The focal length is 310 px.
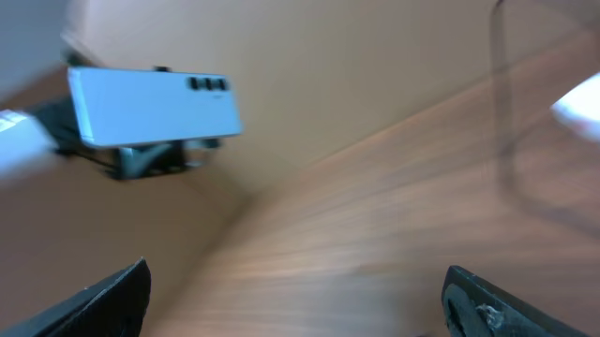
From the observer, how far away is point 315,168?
2.839 ft

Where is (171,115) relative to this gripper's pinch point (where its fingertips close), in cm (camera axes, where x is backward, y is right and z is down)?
(-18.6, -11.6, -8.3)

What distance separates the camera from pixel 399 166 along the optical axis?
0.532m

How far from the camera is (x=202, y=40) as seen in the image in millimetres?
776

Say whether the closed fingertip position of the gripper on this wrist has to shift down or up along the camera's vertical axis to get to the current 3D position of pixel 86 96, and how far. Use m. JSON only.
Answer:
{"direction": "up", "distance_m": 0.092}

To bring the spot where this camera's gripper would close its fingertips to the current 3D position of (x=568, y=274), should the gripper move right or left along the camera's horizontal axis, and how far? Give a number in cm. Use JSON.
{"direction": "right", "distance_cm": 20.7}

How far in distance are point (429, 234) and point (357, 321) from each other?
0.433 feet

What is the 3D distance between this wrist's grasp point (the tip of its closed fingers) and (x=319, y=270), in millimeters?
400

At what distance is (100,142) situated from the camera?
0.241m

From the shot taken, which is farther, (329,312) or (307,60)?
(307,60)

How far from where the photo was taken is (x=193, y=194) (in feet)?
3.548

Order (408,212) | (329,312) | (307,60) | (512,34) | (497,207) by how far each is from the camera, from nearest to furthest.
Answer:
1. (497,207)
2. (329,312)
3. (408,212)
4. (512,34)
5. (307,60)

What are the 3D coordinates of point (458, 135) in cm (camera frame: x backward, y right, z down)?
(-47.1, 25.2, -5.1)

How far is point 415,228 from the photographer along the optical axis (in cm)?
38.6

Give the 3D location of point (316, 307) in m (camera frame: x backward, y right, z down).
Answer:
(-0.412, 0.026, 0.190)

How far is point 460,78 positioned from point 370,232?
35.1cm

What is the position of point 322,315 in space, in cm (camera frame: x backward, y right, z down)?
(-39.0, 3.4, 19.1)

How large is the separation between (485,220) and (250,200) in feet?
2.921

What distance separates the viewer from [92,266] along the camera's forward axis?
0.835 m

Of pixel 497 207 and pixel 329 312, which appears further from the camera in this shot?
pixel 329 312

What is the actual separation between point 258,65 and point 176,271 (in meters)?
0.677

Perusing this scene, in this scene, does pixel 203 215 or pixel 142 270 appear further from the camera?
pixel 203 215

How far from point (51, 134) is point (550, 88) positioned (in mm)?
629

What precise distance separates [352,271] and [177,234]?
75.9 centimetres

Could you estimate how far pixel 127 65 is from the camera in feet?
3.237

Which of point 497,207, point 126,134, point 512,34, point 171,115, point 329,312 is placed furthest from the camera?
point 512,34

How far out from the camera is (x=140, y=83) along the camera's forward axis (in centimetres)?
27.3
